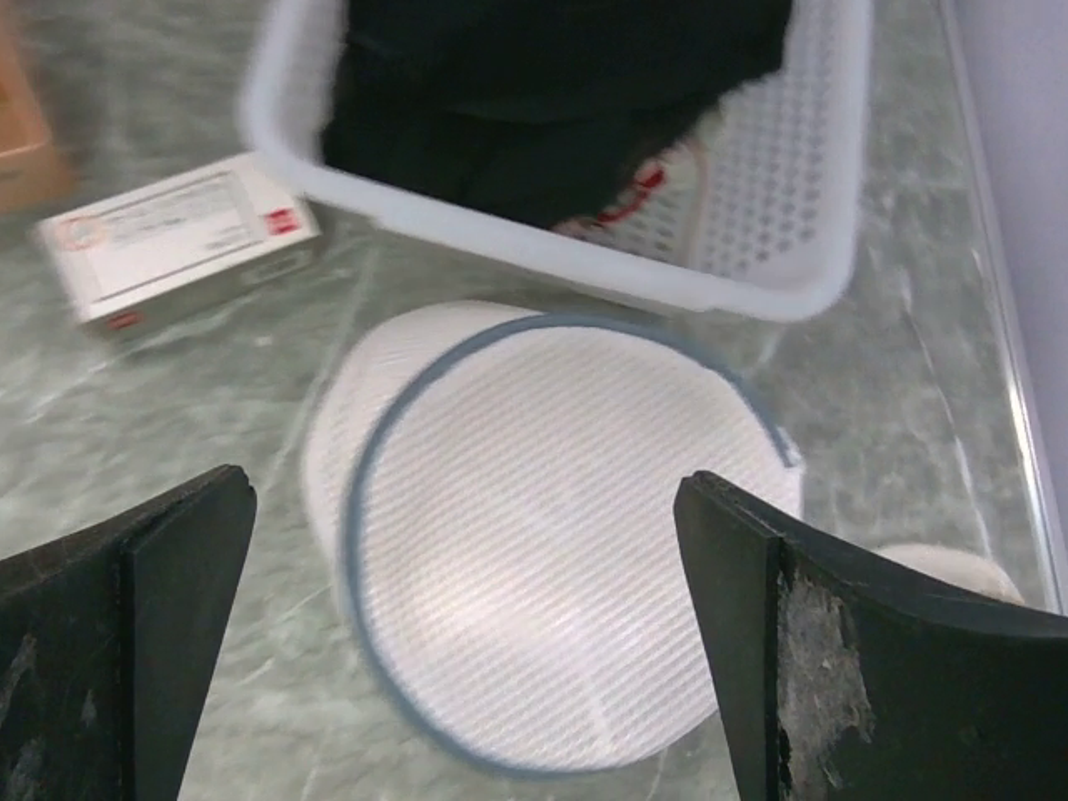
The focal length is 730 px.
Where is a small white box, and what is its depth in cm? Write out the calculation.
Position in the image: (179, 242)
Edge pixels: (65, 286), (305, 205)
Apparent size = √((305 - 65)² + (286 - 205)²) = 253 px
Actual size ≈ 11.3 cm
Depth = focal length · actual size / apparent size = 730 · 11.3 / 253 = 32.6 cm
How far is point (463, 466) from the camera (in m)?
0.25
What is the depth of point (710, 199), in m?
0.41
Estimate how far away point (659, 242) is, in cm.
41.5
